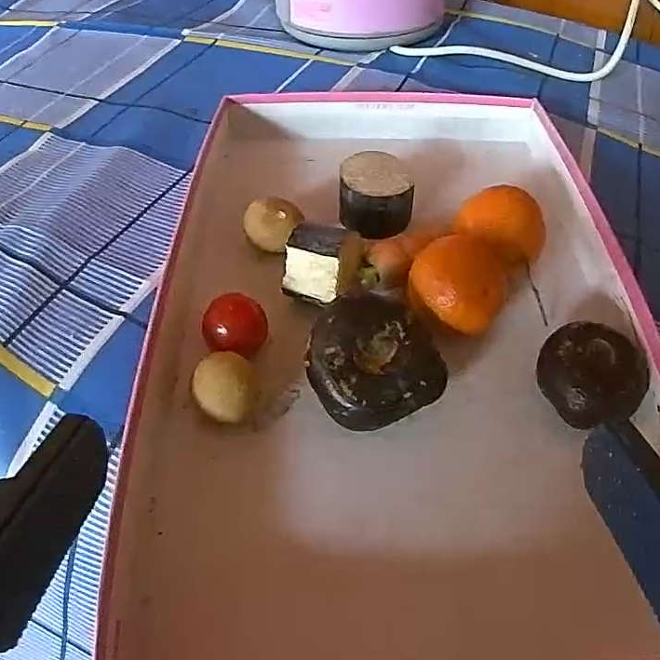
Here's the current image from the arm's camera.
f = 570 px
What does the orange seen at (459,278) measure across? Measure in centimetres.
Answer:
That'd be about 3.7 centimetres.
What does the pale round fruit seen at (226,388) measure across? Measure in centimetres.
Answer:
That'd be about 2.3 centimetres.
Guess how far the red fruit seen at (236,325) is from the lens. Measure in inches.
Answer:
It's roughly 8.3 inches from the lens.
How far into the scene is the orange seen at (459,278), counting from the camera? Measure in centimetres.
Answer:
It's roughly 20.9 centimetres from the lens.
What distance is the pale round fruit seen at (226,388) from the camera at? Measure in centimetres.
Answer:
It's 18.7 centimetres away.
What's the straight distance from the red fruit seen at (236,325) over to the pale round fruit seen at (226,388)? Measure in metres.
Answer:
Straight line: 0.030 metres.
